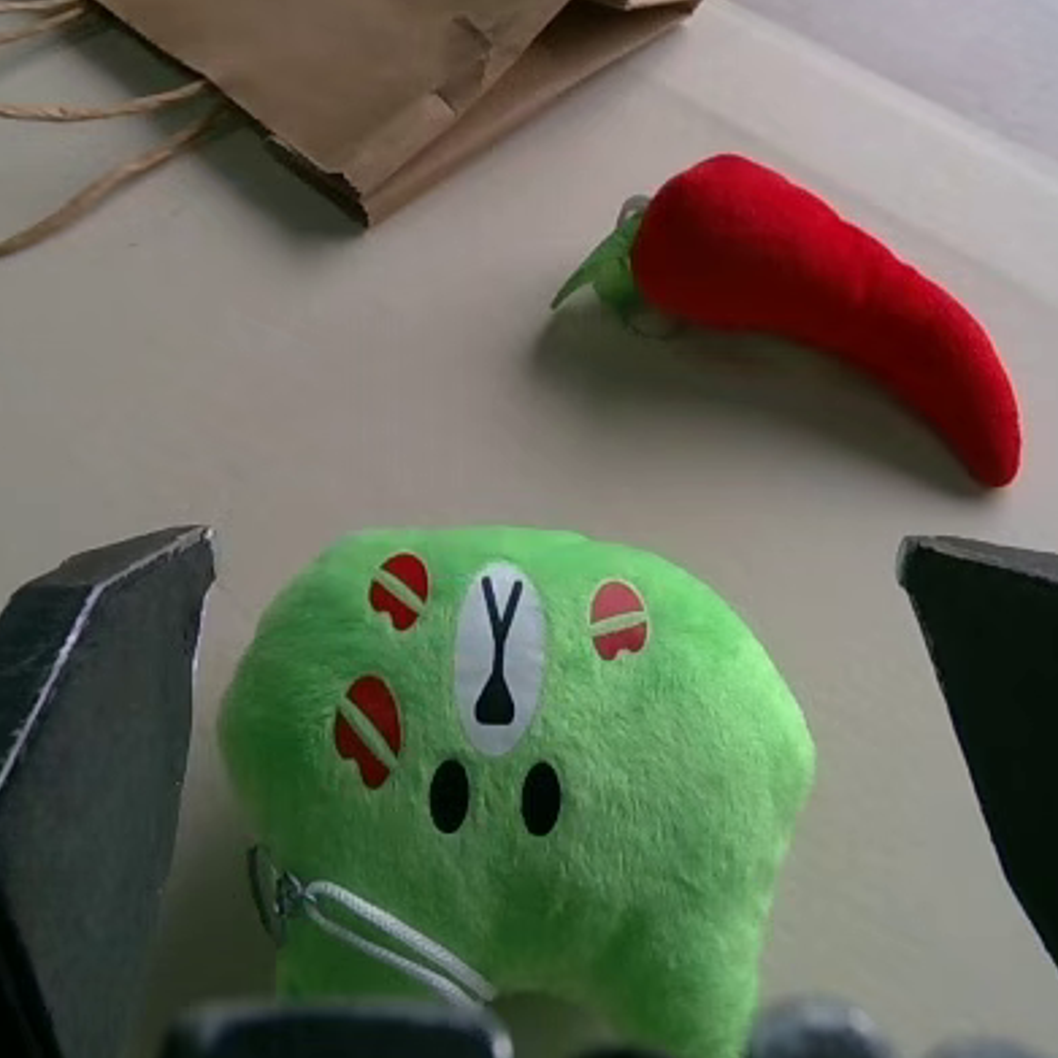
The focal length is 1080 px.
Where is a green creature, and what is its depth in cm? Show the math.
Position in the image: (520, 756)
Edges: (219, 719), (785, 841)
Apparent size = sqrt((785 - 219)^2 + (841 - 719)^2) = 579 px
Physical size ≈ 8.2 cm
Distance from the camera = focal length * physical size / apparent size = 1080 * 8.2 / 579 = 15.3 cm
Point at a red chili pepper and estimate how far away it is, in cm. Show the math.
Position in the image: (737, 247)
Edges: (623, 221), (1008, 380)
Apparent size = sqrt((1008 - 623)^2 + (380 - 221)^2) = 417 px
Physical size ≈ 9.3 cm
Distance from the camera = focal length * physical size / apparent size = 1080 * 9.3 / 417 = 24.1 cm
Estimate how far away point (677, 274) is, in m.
0.243
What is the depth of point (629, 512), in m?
0.225
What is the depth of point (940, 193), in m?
0.289
